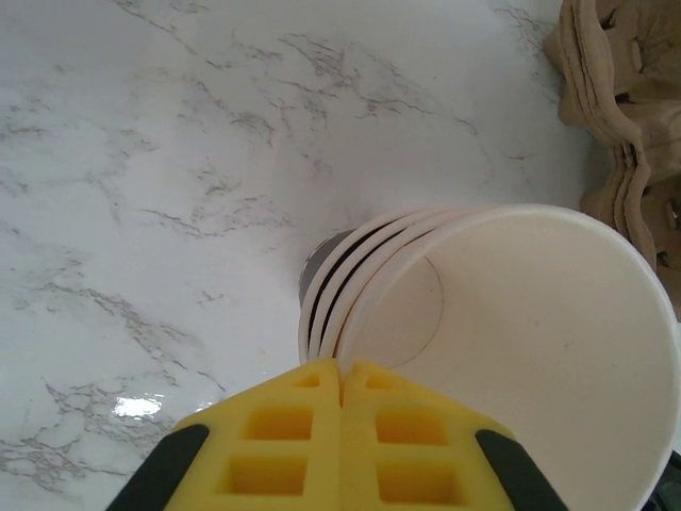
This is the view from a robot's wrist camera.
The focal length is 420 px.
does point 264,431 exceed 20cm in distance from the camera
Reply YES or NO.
NO
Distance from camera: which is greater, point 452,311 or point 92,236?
point 92,236
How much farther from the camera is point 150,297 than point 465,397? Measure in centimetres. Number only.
7.8
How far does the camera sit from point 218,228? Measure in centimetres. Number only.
23.8
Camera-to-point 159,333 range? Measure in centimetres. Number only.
23.6
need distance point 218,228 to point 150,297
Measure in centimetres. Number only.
5.4
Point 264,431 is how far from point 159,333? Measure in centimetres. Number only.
18.7
